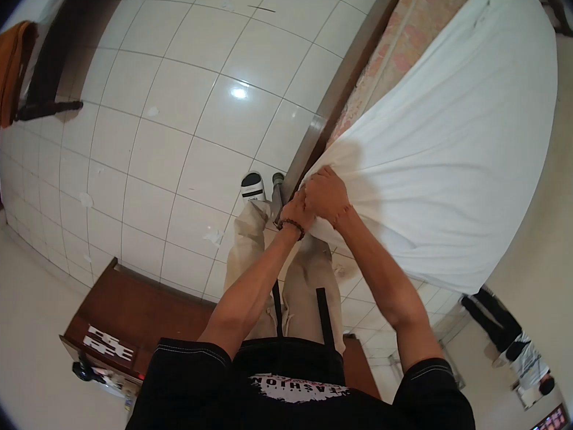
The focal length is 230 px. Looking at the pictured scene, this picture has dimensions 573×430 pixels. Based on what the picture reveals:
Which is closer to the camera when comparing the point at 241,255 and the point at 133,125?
the point at 241,255

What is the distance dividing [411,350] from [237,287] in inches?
11.59

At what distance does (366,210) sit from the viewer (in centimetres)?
50.5

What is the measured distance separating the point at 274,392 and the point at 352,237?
284 mm

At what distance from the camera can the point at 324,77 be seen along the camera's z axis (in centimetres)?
76.6

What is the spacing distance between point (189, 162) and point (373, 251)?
0.888 m

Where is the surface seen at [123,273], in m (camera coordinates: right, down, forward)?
(-1.071, 0.380, 1.158)

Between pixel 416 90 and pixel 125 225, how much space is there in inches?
56.51

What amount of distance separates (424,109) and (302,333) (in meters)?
0.614

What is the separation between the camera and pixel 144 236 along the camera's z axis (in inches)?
43.39

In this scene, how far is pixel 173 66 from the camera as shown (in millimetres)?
756

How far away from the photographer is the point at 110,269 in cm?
111.7

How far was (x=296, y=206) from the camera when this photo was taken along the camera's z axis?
521mm

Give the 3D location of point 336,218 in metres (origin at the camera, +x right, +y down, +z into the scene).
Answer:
(0.091, 0.006, 0.410)

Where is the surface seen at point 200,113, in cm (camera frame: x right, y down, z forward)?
(-37.6, -44.0, 85.9)

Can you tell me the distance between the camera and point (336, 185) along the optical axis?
43.8 centimetres

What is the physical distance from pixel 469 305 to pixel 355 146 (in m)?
2.488

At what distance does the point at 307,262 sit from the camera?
72.3 centimetres

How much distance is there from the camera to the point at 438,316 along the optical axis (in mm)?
1720
